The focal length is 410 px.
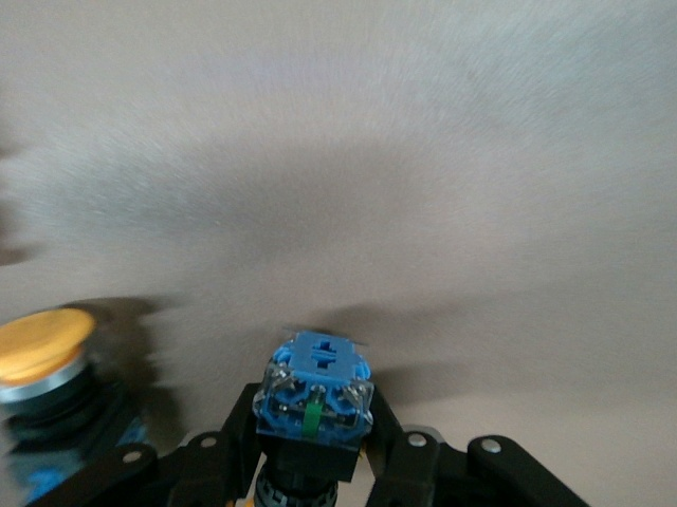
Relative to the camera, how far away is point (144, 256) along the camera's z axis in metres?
0.16

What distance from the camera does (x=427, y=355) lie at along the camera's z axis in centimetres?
16.3

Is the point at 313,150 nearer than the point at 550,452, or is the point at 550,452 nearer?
the point at 313,150

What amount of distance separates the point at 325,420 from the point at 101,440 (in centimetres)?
9.5

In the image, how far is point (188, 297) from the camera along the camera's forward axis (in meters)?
0.16

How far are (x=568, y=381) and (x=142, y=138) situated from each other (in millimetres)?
187

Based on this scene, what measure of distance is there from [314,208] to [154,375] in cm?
10.0

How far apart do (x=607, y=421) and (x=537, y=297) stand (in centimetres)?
6.5

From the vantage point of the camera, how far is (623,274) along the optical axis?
5.87 inches

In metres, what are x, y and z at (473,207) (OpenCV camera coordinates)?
(0.047, -0.017, 0.145)

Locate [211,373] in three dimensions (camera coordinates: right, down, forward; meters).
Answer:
(-0.054, 0.049, 0.170)

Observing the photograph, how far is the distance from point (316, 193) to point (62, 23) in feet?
0.33

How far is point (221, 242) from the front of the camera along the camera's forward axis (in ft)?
0.50

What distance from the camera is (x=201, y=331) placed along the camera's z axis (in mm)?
165

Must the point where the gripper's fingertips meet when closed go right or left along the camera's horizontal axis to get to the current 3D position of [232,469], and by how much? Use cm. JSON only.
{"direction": "left", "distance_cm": 1.9}

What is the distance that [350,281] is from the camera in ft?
0.51

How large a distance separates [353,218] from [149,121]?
7.9 centimetres

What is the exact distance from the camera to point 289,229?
0.15 meters

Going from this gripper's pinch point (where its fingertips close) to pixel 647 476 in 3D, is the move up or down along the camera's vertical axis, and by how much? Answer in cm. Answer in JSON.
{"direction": "down", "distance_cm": 3.5}

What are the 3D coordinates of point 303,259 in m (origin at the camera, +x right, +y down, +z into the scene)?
(-0.014, 0.002, 0.154)

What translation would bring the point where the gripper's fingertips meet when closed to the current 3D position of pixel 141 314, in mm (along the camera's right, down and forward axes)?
(-70, -36, 1)

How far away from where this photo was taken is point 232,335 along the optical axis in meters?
0.17

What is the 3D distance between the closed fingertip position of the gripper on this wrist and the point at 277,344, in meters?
0.03

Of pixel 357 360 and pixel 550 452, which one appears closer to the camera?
pixel 357 360

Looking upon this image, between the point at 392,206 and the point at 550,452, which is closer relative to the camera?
the point at 392,206
